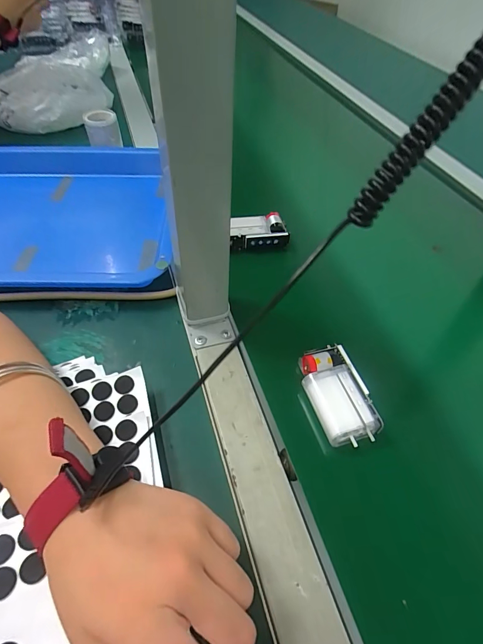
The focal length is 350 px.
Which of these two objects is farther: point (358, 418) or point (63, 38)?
point (63, 38)

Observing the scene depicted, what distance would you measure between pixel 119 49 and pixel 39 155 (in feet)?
1.927

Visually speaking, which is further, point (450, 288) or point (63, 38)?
point (63, 38)

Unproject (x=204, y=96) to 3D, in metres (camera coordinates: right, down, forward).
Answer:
(-0.022, -0.135, 0.211)

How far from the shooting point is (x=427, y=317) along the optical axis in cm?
63.5

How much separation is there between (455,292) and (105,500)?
0.612 meters

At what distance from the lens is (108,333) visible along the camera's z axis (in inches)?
13.06

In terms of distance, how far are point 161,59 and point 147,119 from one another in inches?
29.59

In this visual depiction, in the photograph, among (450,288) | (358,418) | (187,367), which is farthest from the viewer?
(450,288)

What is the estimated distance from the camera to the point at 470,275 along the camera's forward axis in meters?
0.572

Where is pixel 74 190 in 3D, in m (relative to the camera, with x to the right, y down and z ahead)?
(-0.228, -0.180, 0.482)

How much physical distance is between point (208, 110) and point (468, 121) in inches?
26.05

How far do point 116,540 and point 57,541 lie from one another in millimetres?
31

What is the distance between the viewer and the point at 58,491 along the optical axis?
0.180 metres

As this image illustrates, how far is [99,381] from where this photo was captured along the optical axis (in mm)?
277

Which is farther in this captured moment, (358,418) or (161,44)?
(358,418)

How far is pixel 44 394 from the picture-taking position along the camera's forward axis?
0.739 ft

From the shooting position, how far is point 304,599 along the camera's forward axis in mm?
211

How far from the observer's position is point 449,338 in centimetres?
62.2

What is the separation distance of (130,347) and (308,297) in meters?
0.480

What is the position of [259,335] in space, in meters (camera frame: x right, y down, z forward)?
(0.041, 0.030, 0.807)

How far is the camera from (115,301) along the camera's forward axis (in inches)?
13.89

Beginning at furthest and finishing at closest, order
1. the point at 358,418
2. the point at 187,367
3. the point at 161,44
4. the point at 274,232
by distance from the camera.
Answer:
the point at 274,232
the point at 187,367
the point at 358,418
the point at 161,44
